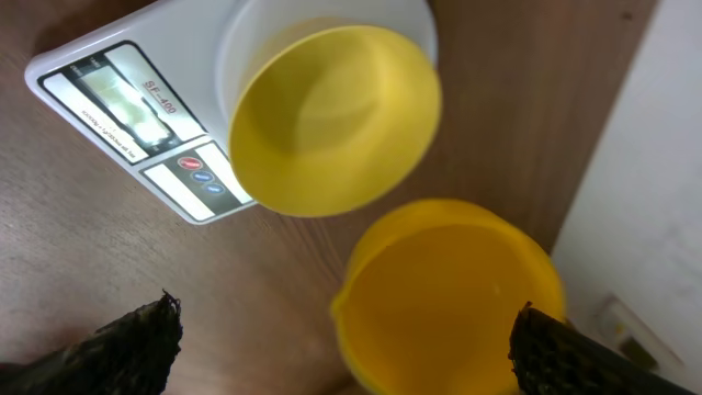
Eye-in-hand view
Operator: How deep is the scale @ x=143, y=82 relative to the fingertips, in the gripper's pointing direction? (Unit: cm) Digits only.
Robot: 13.2
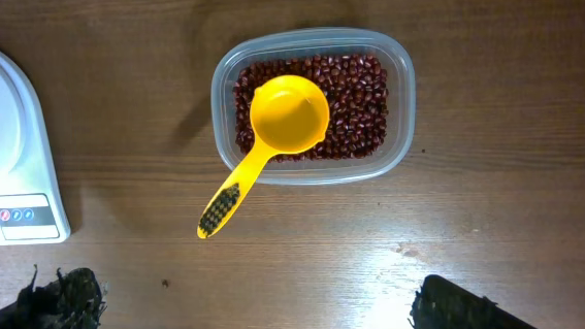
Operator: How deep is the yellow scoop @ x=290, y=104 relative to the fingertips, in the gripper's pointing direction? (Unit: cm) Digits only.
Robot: 20.2
